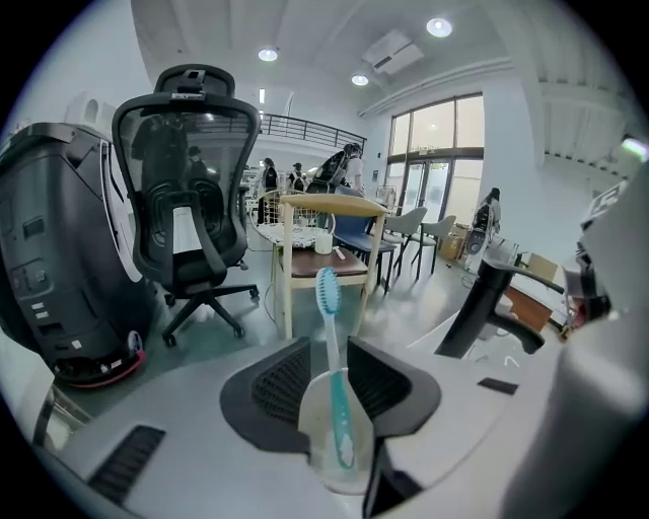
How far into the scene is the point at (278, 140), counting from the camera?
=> 4.175 meters
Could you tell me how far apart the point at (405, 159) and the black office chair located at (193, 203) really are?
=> 5.771 meters
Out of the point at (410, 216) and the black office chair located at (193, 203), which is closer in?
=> the black office chair located at (193, 203)
